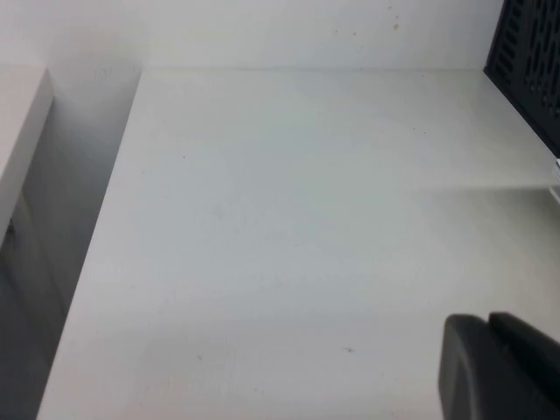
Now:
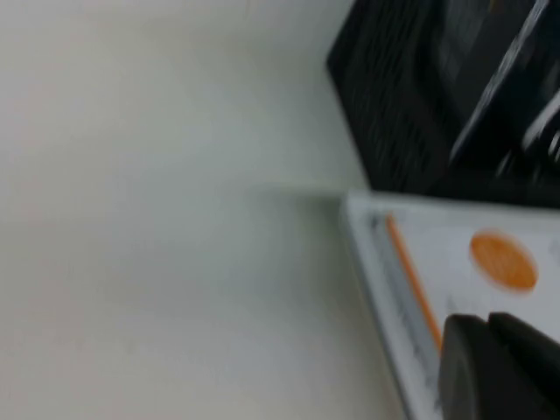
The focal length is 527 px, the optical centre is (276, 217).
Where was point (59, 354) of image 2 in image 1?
[277, 344]
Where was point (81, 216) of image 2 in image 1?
[275, 224]
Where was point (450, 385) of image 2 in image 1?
on the gripper
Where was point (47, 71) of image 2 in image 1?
[225, 118]
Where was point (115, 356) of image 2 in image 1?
[333, 344]
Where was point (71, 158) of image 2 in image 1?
[257, 180]
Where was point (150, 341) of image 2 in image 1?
[366, 330]
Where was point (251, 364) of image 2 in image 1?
hidden
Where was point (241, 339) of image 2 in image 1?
hidden
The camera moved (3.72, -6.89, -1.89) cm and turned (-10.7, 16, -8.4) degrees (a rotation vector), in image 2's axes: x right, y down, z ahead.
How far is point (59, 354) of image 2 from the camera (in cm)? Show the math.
In image 1: (277, 344)
Lens distortion: small
Corrected for the turn = (277, 344) rotated by (10.7, -16, 8.4) degrees = (116, 234)
Disparity in y = 234 - 354 = -120 px
Pixels from centre = 234 - 217 = 17 px
Depth = (focal length * move down - pixels from centre * move ahead) / disparity = (527 * (-6.89) - 17 * (-1.89)) / (-120) = (-3631.03 - (-32.13)) / (-120) = -3598.9 / (-120) = 30.0 cm
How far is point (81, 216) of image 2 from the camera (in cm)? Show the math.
In image 1: (275, 224)
Lens distortion: small
Corrected for the turn = (275, 224) rotated by (10.7, -16, 8.4) degrees = (129, 111)
Disparity in y = 111 - 216 = -105 px
Pixels from centre = 111 - 217 = -106 px
Depth = (focal length * move down - pixels from centre * move ahead) / disparity = (527 * (-6.89) - (-106) * (-1.89)) / (-105) = (-3631.03 - 200.34) / (-105) = -3831.37 / (-105) = 36.5 cm
